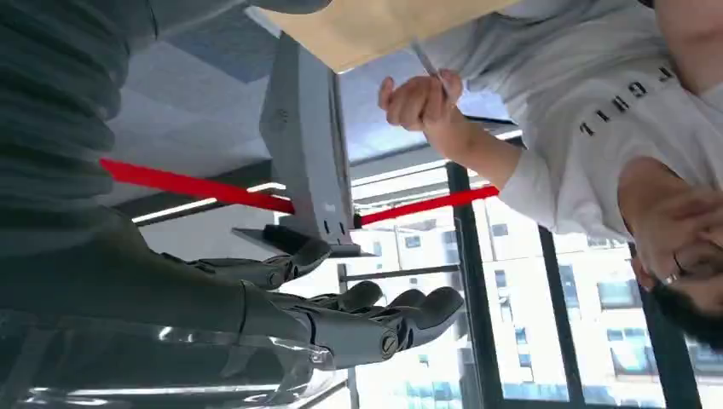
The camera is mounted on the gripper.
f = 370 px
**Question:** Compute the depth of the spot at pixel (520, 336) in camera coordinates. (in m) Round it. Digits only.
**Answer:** 3.2

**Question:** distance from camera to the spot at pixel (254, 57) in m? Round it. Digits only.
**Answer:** 1.8

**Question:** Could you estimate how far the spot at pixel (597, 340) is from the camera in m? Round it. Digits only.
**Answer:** 2.9

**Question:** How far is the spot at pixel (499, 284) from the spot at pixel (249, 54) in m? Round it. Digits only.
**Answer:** 2.8

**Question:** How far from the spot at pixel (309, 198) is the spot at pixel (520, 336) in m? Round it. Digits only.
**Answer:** 2.7

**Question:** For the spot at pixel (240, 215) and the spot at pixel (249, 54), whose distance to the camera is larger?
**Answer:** spot at pixel (240, 215)

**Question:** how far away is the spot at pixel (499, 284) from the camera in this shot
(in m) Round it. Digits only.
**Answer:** 3.3

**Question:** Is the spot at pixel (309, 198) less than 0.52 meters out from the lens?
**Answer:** No

